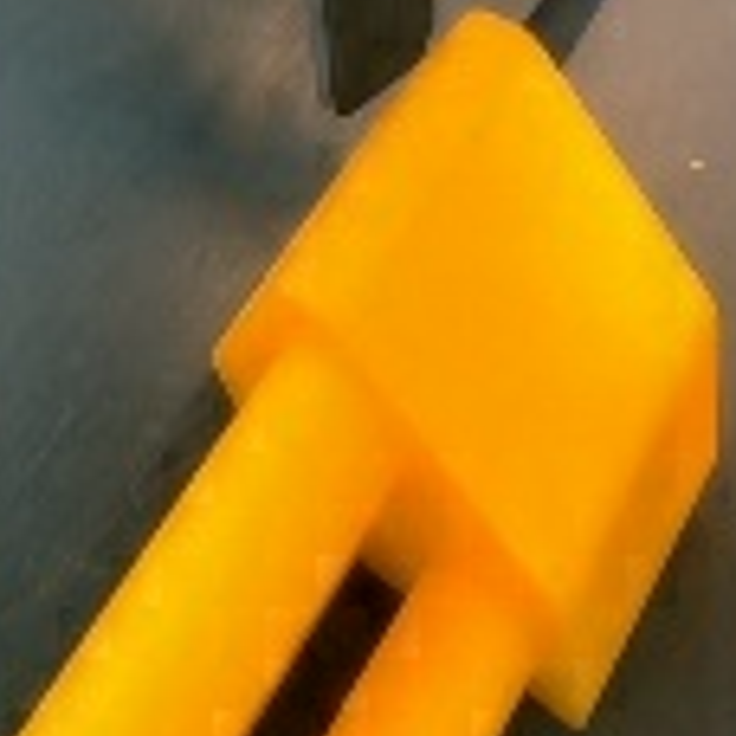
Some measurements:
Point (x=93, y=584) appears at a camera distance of 15.9 cm.
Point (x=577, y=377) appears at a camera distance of 12.5 cm.
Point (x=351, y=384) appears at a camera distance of 11.9 cm.
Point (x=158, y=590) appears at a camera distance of 11.3 cm.
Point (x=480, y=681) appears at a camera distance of 13.1 cm.
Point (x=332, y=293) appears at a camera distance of 11.7 cm.
